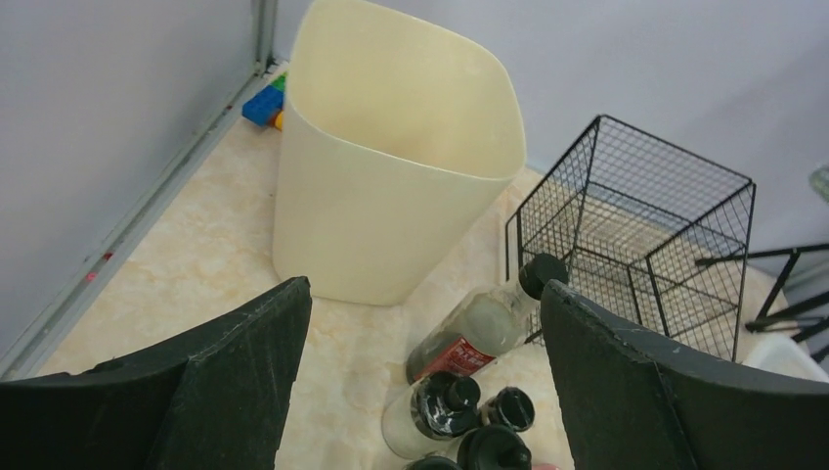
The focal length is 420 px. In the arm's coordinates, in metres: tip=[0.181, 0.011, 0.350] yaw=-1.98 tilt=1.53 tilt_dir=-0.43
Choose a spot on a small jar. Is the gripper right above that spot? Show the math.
Small jar: pixel (430, 415)
Where the gripper would land: (296, 459)
Error right in the image ≈ 0.096 m
Error up in the image ≈ 0.023 m
Image right, in the arm's axes = (cos(yaw), sin(yaw)) = (cos(-1.98), sin(-1.98)) = (-0.398, -0.917)
Image up, in the arm's axes = (-sin(yaw), cos(yaw)) = (0.917, -0.398)
Move = error right · image right + error up · image up = 0.096 · (-0.398, -0.917) + 0.023 · (0.917, -0.398) = (-0.017, -0.097) m
Goal = tip + move = (0.181, 0.011) + (-0.017, -0.097) = (0.164, -0.086) m
Length of the move = √((-0.017)² + (-0.097)²) = 0.098 m
Lined up (within 0.02 m)? 0.098 ≥ 0.02, so no
